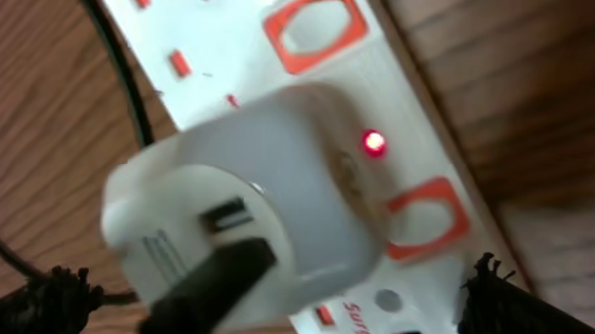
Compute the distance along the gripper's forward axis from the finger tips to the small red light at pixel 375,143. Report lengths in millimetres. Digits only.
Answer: 16
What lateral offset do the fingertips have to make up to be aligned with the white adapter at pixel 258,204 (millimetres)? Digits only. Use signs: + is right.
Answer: -4
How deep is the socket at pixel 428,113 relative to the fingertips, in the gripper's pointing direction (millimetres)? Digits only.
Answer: 21
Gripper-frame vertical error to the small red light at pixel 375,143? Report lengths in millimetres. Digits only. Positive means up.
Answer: 32
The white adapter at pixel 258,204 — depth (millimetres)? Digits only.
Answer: 73
